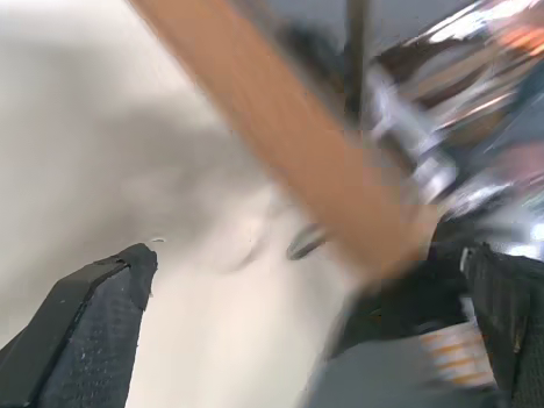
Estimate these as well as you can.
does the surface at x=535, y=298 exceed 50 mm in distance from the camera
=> Yes
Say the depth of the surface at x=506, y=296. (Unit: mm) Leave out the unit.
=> 83
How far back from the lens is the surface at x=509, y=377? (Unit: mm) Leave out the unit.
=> 80
